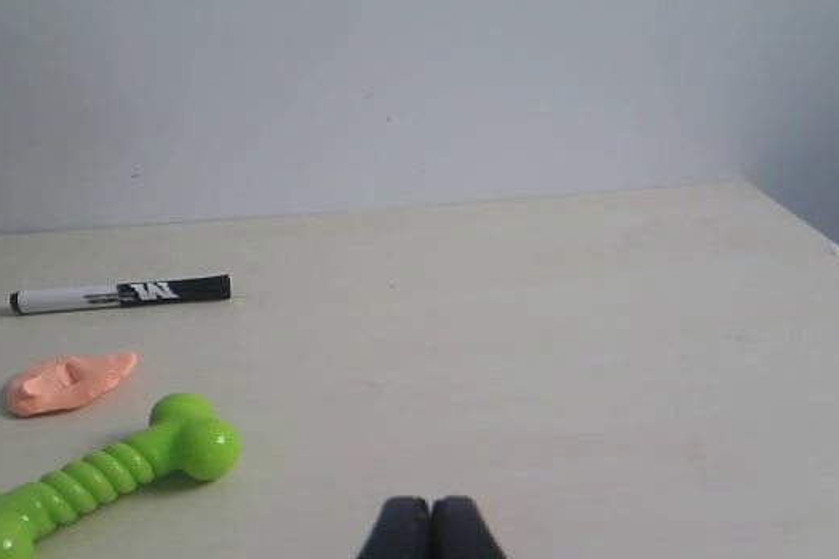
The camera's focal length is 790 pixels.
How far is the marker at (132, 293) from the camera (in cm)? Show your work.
True size ~ 14.8 cm
Edges: (10, 303), (231, 286)
Apparent size = sqrt((231 - 10)**2 + (303 - 286)**2) = 222 px
Depth = focal length * true size / apparent size = 790 * 14.8 / 222 = 52.7 cm
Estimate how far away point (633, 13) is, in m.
0.646
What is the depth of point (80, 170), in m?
0.646
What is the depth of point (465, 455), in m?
0.416
